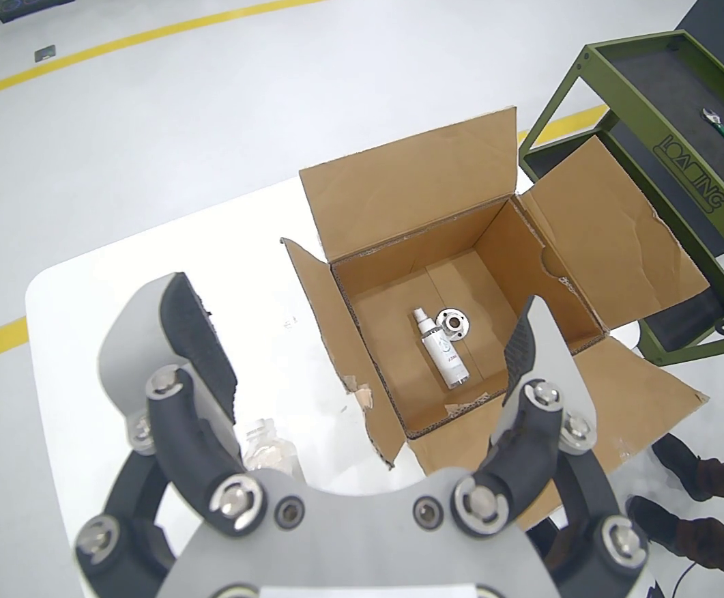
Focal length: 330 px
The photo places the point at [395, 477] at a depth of 43 cm.
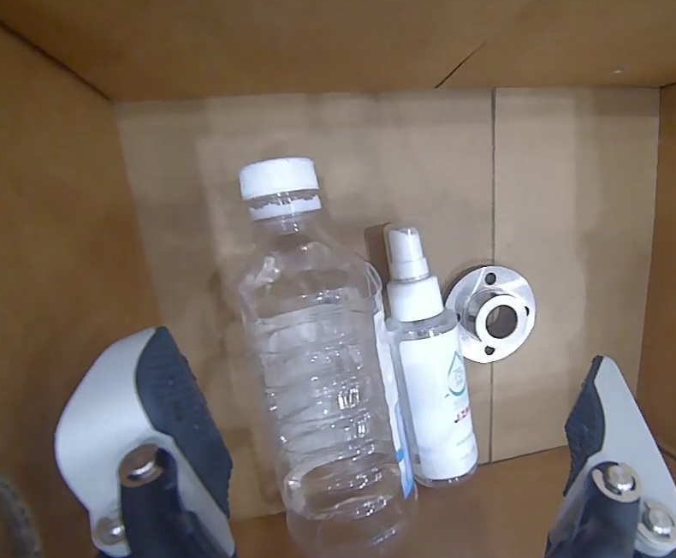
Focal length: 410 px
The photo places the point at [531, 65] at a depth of 19 cm.
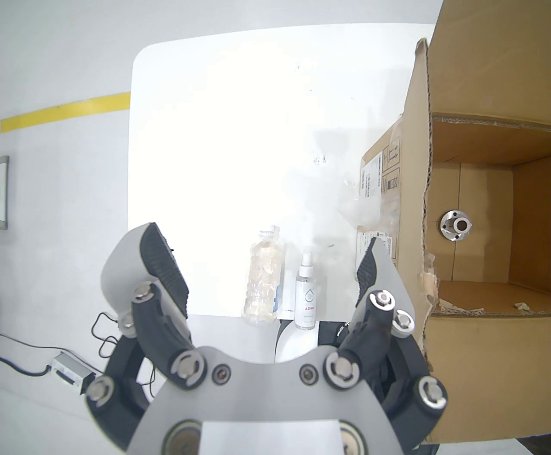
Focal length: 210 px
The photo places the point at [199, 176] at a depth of 38 cm.
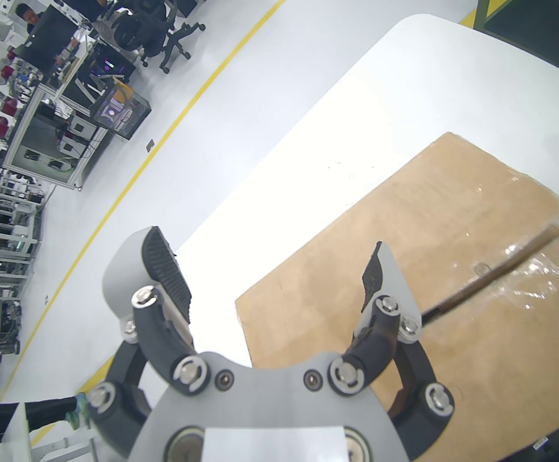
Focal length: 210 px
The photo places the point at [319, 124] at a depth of 46 cm.
